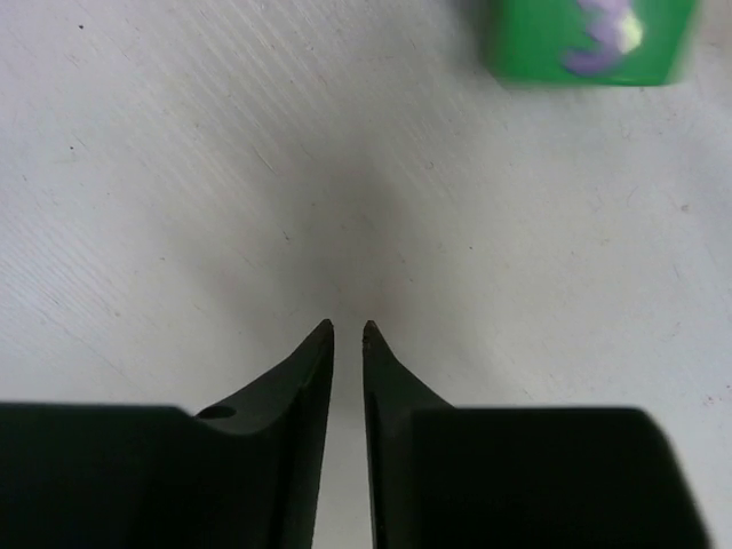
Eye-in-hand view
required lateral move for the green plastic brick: Right
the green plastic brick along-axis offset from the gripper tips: 1.3 centimeters
